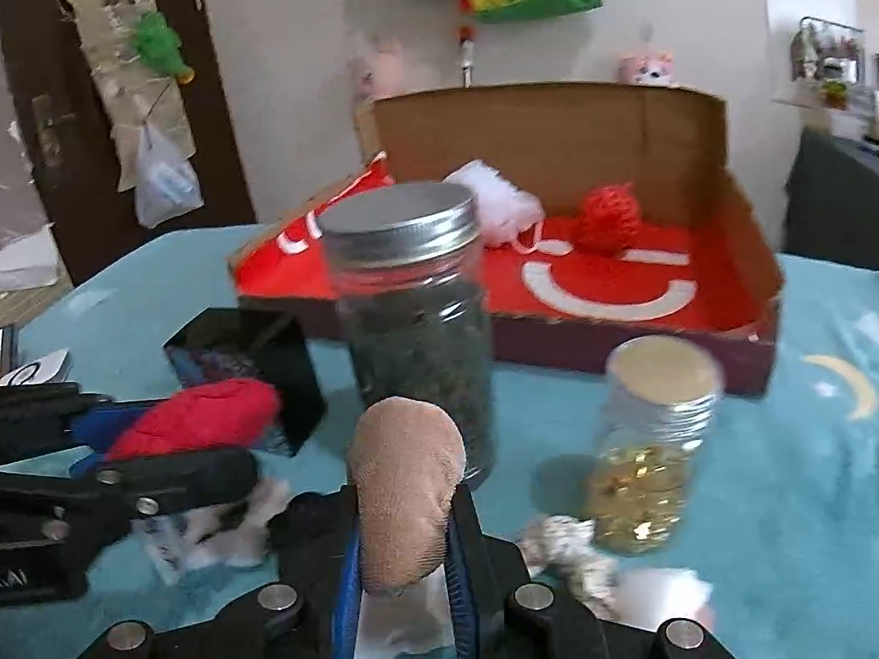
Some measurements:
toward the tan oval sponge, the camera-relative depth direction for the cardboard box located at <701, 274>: closer
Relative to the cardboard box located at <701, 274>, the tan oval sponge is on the left in the image.
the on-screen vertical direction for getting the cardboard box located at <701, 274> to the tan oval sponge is down
